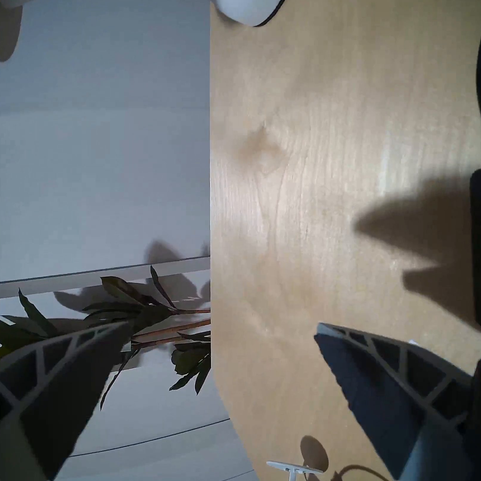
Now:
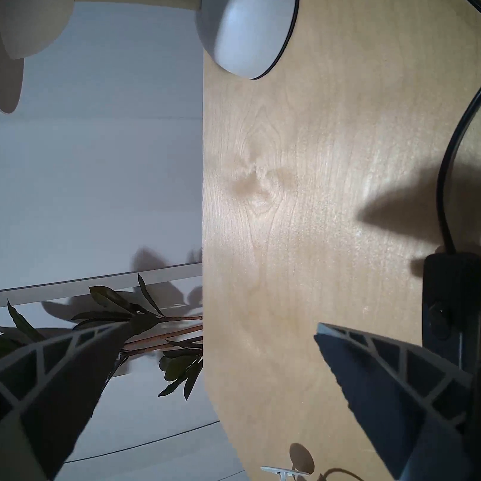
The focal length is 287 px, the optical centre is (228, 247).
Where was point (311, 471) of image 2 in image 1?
[324, 468]
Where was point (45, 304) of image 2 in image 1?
[57, 294]
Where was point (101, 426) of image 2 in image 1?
[112, 419]
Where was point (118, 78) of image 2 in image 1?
[130, 67]
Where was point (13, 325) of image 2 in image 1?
[25, 315]
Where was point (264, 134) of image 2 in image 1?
[273, 81]
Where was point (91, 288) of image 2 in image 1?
[103, 279]
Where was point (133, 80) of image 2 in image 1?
[145, 69]
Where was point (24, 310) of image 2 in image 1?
[36, 300]
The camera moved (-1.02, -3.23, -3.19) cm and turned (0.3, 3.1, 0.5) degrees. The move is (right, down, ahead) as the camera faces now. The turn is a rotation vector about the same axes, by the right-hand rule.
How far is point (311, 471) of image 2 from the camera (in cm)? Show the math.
Match in image 1: (324, 468)
Lens distortion: too large to triangulate
Depth ≈ 26.1 cm
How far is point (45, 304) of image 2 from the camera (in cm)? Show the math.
Match in image 1: (57, 294)
Lens distortion: too large to triangulate
Depth ≈ 123.7 cm
